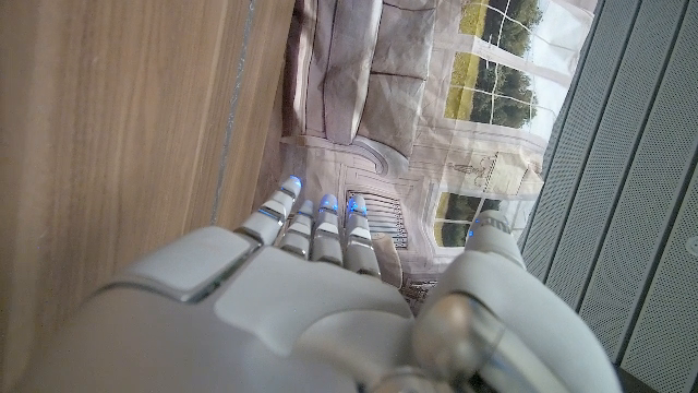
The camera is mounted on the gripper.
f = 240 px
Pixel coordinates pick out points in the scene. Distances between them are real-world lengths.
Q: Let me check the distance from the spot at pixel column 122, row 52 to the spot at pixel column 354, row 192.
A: About 49.8 cm
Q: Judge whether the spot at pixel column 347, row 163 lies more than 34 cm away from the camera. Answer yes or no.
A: Yes
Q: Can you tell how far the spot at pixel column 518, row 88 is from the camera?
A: About 66.0 cm
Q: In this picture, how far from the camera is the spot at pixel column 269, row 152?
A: About 62.0 cm
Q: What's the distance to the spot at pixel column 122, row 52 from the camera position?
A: About 16.5 cm
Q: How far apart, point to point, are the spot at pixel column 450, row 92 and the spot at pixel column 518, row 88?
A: About 19.8 cm
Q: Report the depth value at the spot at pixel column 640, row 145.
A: About 112.0 cm
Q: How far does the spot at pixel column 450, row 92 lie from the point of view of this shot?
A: About 63.3 cm
